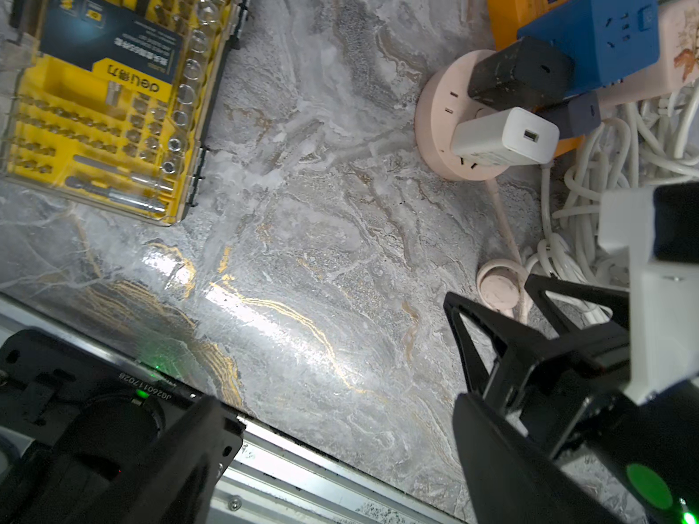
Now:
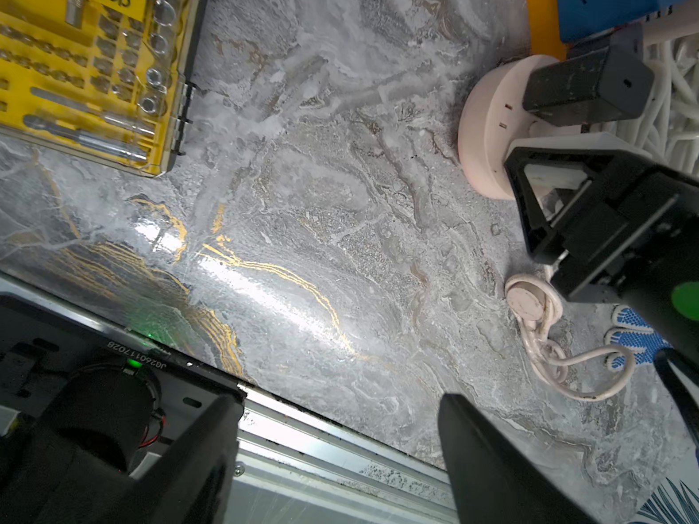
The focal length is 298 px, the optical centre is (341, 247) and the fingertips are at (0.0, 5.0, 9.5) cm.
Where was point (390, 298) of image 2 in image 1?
[383, 333]
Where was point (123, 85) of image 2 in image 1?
[149, 150]
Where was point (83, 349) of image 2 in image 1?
[97, 380]
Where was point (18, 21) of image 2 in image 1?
[68, 103]
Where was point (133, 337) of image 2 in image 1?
[142, 368]
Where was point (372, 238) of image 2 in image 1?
[365, 276]
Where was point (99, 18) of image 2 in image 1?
[133, 100]
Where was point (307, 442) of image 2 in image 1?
[303, 477]
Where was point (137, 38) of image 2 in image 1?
[163, 113]
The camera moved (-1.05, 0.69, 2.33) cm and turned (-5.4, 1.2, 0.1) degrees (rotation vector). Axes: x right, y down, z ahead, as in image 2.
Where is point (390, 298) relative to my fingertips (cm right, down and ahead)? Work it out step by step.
Match in image 1: (383, 333)
Lens distortion: small
Without the rotation = (383, 333) rotated by (5.4, -1.2, -0.1) degrees = (376, 303)
Shift in x = 376 - 390 = -14 px
Pixels from centre = 376 - 341 = 35 px
Depth = (focal length · move right - pixels from centre · move ahead) / shift = (298 · (-1.05) - 35 · 2.33) / (-14) = (-312.9 - 81.55) / (-14) = -394.45 / (-14) = 28.2 cm
Right of the camera ≈ 4.6 cm
Down from the camera ≈ 4.5 cm
Offset = (right, down, depth) - fingertips = (4.6, 4.5, 28.2) - (0.0, 5.0, 9.5) = (4.6, -0.5, 18.7) cm
Between the fingers? no
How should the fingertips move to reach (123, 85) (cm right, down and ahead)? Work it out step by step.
Match in image 1: (149, 150)
Lens distortion: small
Without the rotation = (149, 150) rotated by (5.4, -1.2, -0.1) degrees = (133, 117)
Shift in y = 117 - 85 = 32 px
Pixels from centre = 117 - 247 = -130 px
Depth = (focal length · move down - pixels from centre · move ahead) / shift = (298 · 0.69 - (-130) · 2.33) / 32 = (205.62 - (-302.9)) / 32 = 508.52 / 32 = 15.9 cm
Right of the camera ≈ -11.6 cm
Down from the camera ≈ -8.1 cm
Offset = (right, down, depth) - fingertips = (-11.6, -8.1, 15.9) - (0.0, 5.0, 9.5) = (-11.6, -13.1, 6.4) cm
Between the fingers? no
